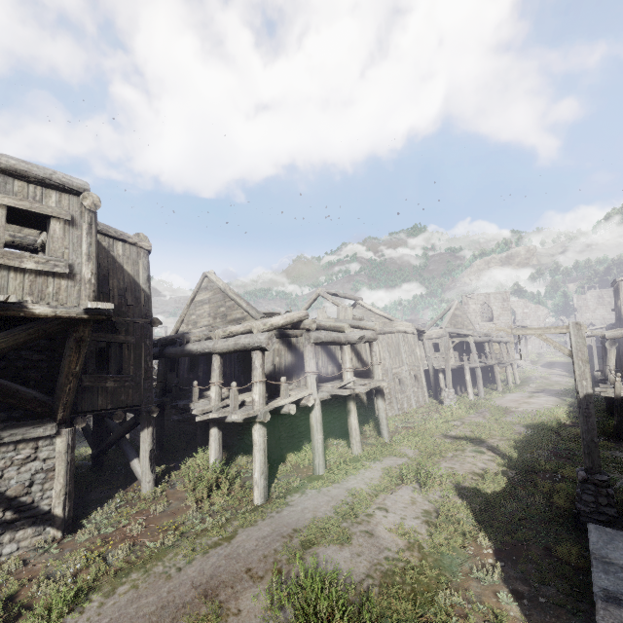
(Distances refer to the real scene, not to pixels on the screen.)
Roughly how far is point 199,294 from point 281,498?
1182 cm

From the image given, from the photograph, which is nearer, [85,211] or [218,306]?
[85,211]

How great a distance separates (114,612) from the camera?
17.3ft

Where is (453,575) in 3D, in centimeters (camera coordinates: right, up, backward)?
(267, -497, -586)

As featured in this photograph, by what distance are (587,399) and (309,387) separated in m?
7.68

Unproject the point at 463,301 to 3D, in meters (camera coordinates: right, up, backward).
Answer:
(22.77, 1.53, -46.56)

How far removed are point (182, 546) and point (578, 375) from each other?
999 cm

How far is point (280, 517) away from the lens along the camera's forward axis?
305 inches

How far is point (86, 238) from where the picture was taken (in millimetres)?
7215

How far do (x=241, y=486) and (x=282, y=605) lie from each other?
5368mm

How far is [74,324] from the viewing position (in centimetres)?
698

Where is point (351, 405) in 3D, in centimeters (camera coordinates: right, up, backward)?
(164, -381, -1262)

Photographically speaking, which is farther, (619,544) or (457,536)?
(457,536)

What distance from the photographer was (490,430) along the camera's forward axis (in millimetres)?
14836

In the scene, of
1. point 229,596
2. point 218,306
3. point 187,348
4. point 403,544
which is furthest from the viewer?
point 218,306

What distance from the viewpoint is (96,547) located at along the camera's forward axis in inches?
290

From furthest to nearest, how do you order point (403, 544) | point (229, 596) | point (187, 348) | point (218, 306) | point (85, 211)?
point (218, 306) > point (187, 348) > point (85, 211) > point (403, 544) > point (229, 596)

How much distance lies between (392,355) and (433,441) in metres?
7.54

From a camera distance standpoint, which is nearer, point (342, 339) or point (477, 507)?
point (477, 507)

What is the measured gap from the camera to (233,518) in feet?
26.5

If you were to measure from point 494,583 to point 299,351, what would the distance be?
9.79 meters

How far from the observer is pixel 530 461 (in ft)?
37.0

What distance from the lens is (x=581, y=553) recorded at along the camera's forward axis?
6.43 metres
